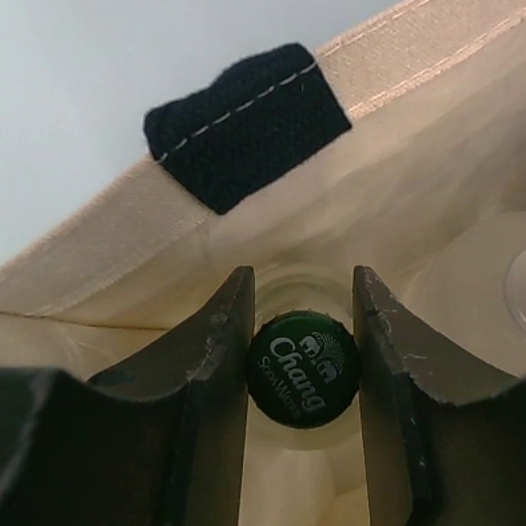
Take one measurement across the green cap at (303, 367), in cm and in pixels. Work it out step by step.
Actual size ≈ 2.5 cm
Edges: (303, 311), (303, 427)
Size in the image = 427 − 311 = 116 px
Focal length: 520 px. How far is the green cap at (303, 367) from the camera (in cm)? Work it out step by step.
Depth = focal length × actual size ÷ size in the image = 520 × 2.5 ÷ 116 = 11.2 cm
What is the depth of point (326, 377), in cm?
11.3
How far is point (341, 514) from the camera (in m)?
0.28
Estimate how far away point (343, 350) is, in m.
0.12
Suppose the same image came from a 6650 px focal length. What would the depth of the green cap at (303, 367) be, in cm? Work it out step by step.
Depth = focal length × actual size ÷ size in the image = 6650 × 2.5 ÷ 116 = 143.3 cm
